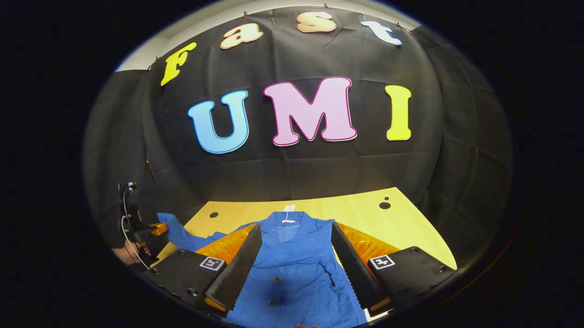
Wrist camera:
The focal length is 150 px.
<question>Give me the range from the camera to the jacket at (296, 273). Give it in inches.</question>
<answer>about 12.2 inches</answer>
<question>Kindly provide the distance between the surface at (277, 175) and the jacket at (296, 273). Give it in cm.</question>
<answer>about 49.3 centimetres</answer>
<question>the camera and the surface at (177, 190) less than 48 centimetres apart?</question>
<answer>no</answer>
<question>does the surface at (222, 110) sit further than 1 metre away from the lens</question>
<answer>no</answer>
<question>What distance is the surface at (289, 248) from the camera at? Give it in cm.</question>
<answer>about 41.8 centimetres</answer>
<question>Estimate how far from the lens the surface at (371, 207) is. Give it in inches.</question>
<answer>about 22.3 inches</answer>
